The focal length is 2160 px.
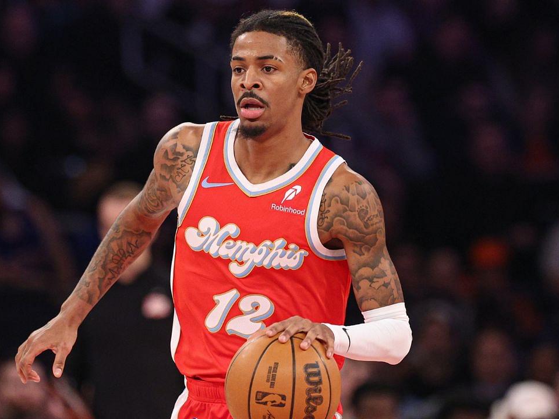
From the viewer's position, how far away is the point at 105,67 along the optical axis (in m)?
21.9

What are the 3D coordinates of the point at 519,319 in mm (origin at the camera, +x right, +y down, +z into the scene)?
(2096, 958, 18824)

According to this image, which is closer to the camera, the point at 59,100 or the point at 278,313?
the point at 278,313

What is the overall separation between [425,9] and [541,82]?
198 centimetres

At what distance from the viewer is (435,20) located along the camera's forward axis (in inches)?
963

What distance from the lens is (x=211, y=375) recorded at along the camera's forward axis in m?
8.48

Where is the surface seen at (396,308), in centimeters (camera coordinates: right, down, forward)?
(45, 38, 822)

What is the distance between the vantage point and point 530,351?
18.3 meters

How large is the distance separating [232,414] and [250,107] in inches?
53.4

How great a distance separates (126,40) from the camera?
22.2 metres

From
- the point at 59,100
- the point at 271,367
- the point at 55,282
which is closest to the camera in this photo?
the point at 271,367

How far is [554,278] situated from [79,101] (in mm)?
4945

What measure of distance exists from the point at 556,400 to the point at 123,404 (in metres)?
4.43

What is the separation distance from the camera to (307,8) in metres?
23.2

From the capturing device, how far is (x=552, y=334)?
18.4 m

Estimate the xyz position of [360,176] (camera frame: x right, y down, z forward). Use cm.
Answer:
(32, -13, 856)

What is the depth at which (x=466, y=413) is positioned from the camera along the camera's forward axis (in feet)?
47.9

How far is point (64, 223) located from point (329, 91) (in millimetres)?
9912

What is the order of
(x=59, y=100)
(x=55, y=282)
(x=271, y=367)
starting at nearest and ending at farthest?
(x=271, y=367) → (x=55, y=282) → (x=59, y=100)

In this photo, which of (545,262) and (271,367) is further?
(545,262)

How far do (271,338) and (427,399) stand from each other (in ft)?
32.0

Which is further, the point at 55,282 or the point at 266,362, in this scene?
the point at 55,282

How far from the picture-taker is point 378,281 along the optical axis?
26.8 ft
